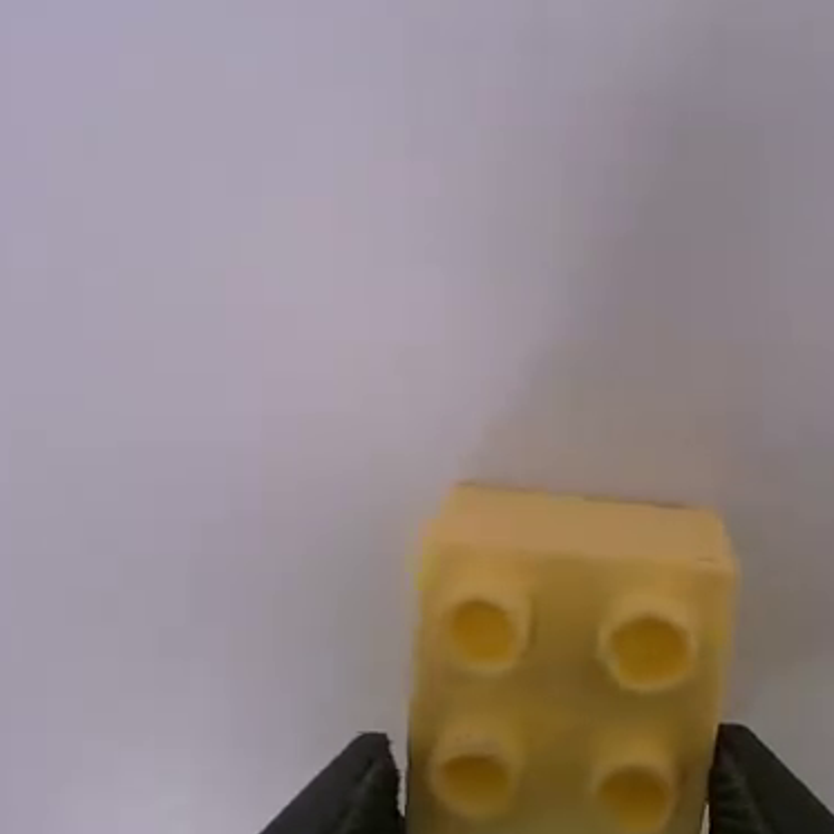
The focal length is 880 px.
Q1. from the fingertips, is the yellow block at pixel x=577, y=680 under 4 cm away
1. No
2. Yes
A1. 2.

